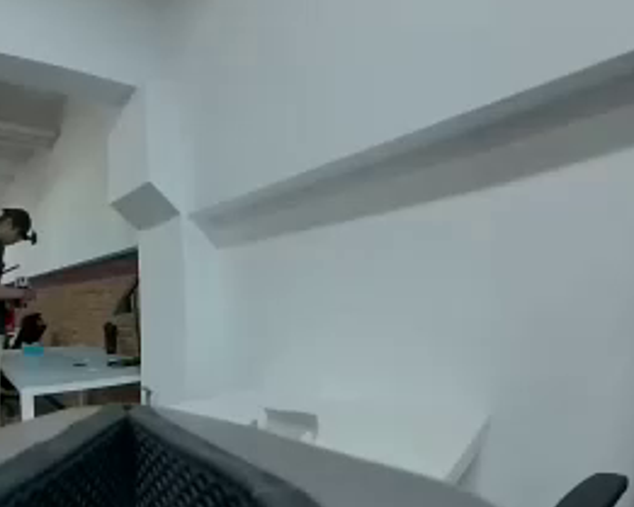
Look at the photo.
What's the camera depth reading for the pale box at (290, 425)?
0.91 m.
If you stretched a string from the pale box at (290, 425) straight to the point at (241, 141), how long would it be?
0.97 m.
how far away is the point at (210, 255) from the point at (61, 304)
2.16 m.
How much distance lies between the point at (64, 23) and the point at (168, 391), point to point?
1.78 m.
